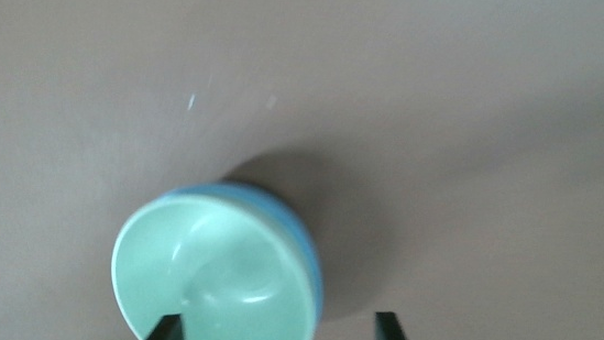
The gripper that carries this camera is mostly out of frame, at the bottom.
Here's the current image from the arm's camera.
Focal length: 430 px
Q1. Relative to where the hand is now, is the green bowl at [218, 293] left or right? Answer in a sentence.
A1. To center on the green bowl at [218, 293], the arm must translate left.

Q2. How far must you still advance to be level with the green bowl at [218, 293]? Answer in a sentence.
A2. Along the gripper's pointing direction, the green bowl at [218, 293] lies ahead of the fingertips by 12.1 centimeters.

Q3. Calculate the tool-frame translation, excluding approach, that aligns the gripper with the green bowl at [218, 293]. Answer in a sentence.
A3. Aligning the claw with the green bowl at [218, 293] in the tool frame takes 4.8 centimeters left and 3.5 centimeters down.

